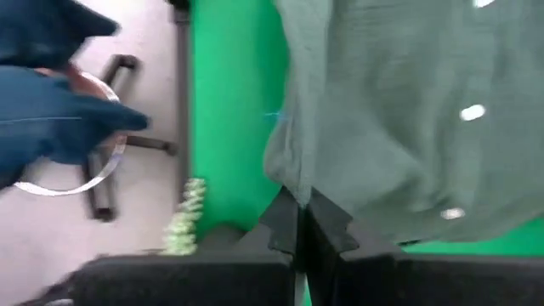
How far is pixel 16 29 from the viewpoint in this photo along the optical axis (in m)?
0.523

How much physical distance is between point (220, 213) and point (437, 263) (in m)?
0.341

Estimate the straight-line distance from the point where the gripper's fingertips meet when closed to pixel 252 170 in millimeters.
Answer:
254

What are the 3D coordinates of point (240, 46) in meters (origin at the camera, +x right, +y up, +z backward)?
(-0.040, 0.138, -0.358)

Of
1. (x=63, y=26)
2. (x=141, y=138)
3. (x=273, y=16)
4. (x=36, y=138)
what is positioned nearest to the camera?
(x=273, y=16)

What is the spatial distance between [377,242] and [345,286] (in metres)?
0.012

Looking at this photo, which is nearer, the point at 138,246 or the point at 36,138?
the point at 36,138

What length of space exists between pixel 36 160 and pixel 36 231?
94.8 cm

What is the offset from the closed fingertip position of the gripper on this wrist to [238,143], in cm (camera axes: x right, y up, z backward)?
(-5.3, 3.2, -25.0)

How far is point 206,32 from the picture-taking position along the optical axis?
358 millimetres

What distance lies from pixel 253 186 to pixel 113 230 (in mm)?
1082

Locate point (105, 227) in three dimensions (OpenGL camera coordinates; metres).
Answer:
(-0.706, -0.316, -1.178)

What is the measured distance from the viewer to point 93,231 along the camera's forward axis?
46.45 inches

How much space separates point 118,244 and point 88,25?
2.870 feet

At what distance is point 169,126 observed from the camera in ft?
3.898

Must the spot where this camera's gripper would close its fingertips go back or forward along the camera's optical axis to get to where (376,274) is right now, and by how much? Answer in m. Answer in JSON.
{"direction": "back", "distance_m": 0.062}

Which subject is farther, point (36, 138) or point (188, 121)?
point (36, 138)

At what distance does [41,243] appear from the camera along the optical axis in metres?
1.187

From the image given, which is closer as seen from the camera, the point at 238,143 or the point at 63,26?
the point at 238,143

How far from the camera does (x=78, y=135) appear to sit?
0.539 m

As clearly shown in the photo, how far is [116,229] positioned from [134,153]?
13.12 inches

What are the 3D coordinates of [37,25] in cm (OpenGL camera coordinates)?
(-47.8, 26.1, -56.4)

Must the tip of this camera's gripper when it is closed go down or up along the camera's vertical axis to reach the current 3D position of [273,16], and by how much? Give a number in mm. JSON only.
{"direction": "up", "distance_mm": 195}

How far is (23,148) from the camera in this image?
0.475 metres

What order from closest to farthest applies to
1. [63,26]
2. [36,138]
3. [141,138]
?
[36,138], [63,26], [141,138]

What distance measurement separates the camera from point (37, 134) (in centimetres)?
48.2

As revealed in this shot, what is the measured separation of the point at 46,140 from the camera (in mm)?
497
